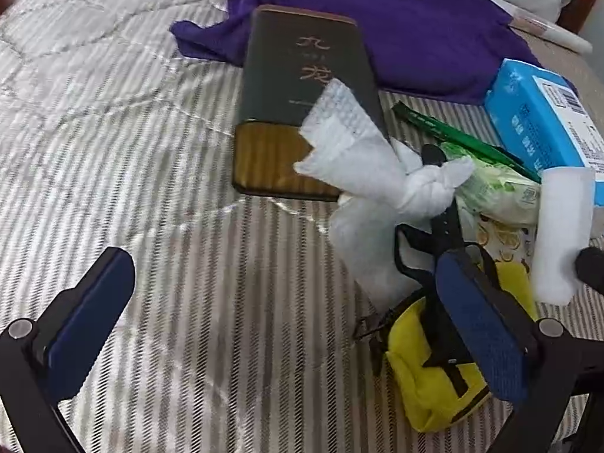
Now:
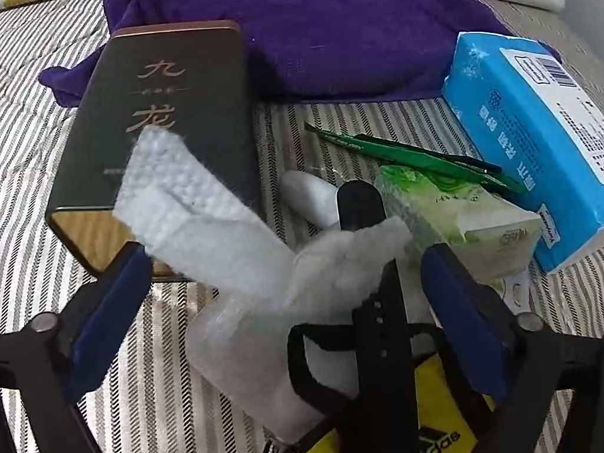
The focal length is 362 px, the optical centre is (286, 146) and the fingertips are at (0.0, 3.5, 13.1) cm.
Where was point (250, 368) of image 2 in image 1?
[366, 253]
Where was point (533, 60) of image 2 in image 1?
[556, 89]
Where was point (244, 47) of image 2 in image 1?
[360, 40]
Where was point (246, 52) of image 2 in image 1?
[366, 44]
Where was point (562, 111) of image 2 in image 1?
[571, 128]
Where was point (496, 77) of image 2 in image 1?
[527, 95]
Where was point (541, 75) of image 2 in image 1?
[560, 100]
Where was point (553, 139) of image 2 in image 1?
[562, 145]
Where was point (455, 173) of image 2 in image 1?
[492, 155]
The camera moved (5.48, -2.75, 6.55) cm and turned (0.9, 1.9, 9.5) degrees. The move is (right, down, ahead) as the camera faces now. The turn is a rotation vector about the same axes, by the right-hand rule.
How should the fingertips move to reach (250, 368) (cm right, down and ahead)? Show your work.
Match in image 1: (366, 253)
Lens distortion: too large to triangulate
Depth ≈ 10.4 cm
Right of the camera ≈ -1.2 cm
Down from the camera ≈ 7.4 cm
From the fingertips = (right, down, depth) − fingertips = (-1.2, 7.4, 10.4) − (0.0, 3.5, 13.1) = (-1.2, 3.9, -2.7) cm
If I closed now, would that point be between the fingertips? no
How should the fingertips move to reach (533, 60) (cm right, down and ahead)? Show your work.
Match in image 1: (556, 89)
Lens distortion: too large to triangulate
Depth ≈ 19.9 cm
Right of the camera ≈ 16.8 cm
Down from the camera ≈ -5.8 cm
From the fingertips = (right, down, depth) − fingertips = (16.8, -5.8, 19.9) − (0.0, 3.5, 13.1) = (16.8, -9.3, 6.8) cm
If I closed now, would that point be between the fingertips? no
